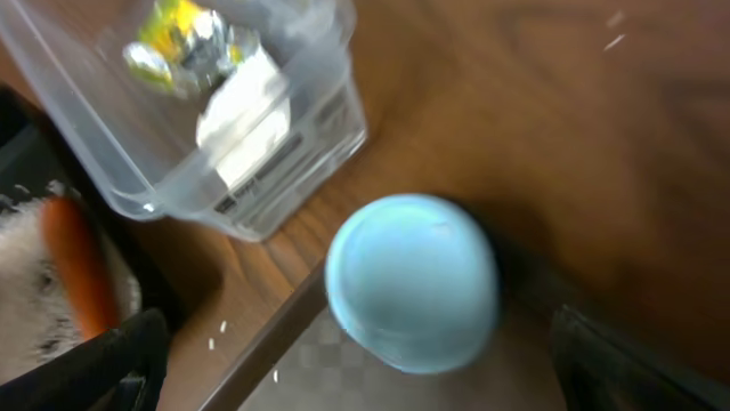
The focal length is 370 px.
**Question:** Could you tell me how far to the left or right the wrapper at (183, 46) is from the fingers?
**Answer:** For the wrapper at (183, 46): 144mm to the left.

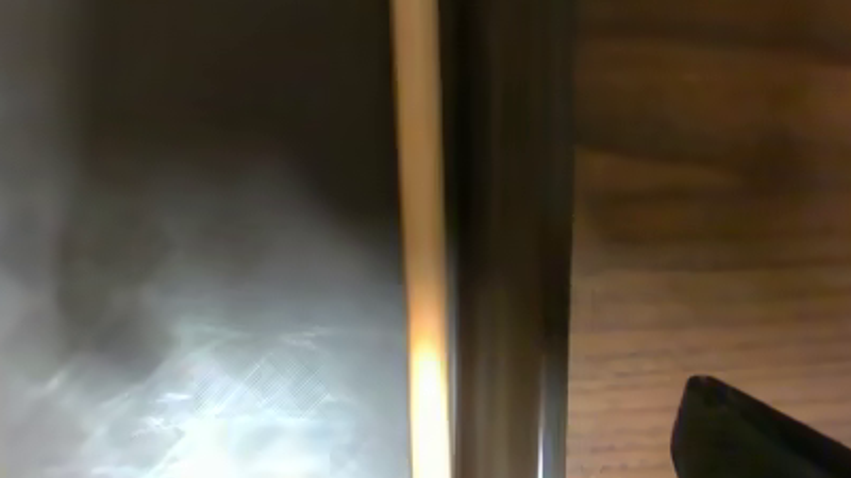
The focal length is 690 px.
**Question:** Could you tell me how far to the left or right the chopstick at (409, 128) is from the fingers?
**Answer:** For the chopstick at (409, 128): 14mm to the right.

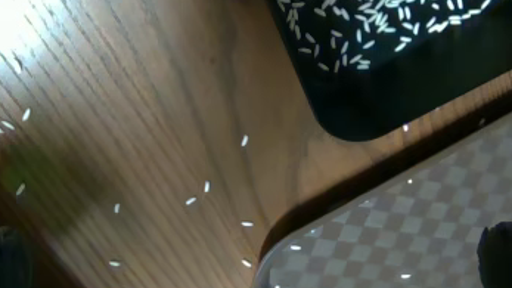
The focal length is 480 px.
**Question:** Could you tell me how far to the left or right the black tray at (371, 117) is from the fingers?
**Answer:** For the black tray at (371, 117): 52mm to the right.

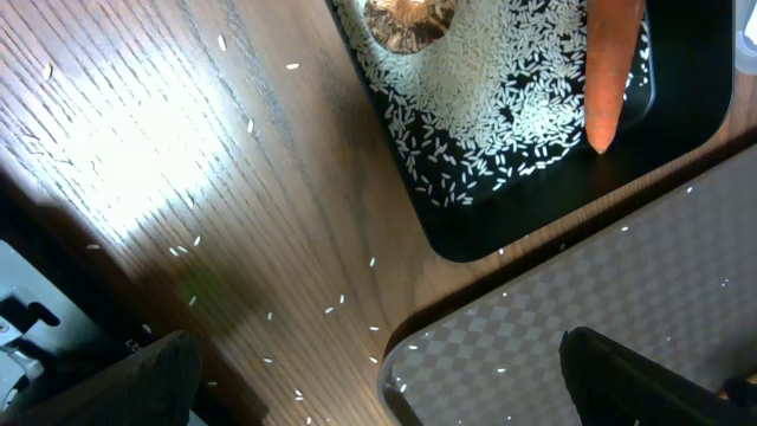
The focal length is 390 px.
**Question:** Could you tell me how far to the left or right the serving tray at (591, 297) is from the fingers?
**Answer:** For the serving tray at (591, 297): 161mm to the right.

